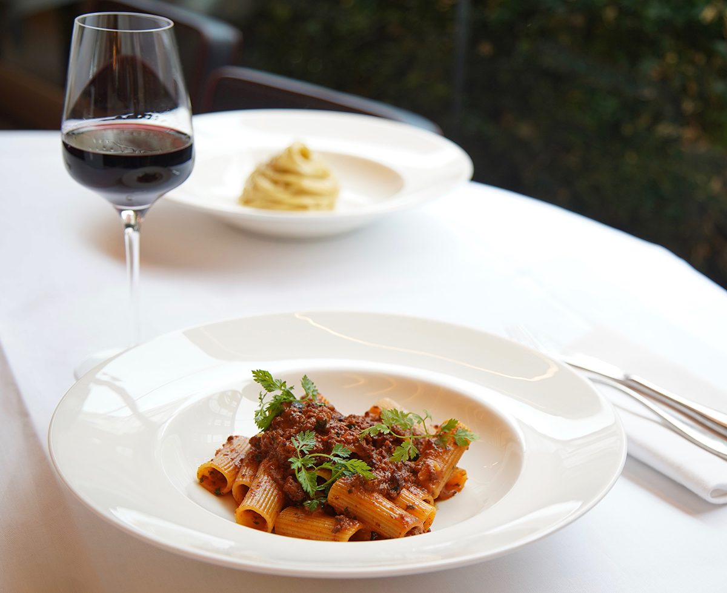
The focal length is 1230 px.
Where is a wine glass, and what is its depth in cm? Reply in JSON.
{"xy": [125, 123], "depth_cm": 71.9}
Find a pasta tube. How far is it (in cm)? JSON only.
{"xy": [223, 466], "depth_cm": 62.2}
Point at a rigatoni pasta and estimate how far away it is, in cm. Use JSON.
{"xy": [337, 469], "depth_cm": 60.8}
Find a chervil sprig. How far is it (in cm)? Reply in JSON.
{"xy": [417, 430], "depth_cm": 66.5}
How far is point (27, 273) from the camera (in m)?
0.868
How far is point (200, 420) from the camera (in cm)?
67.0
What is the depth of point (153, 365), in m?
0.681
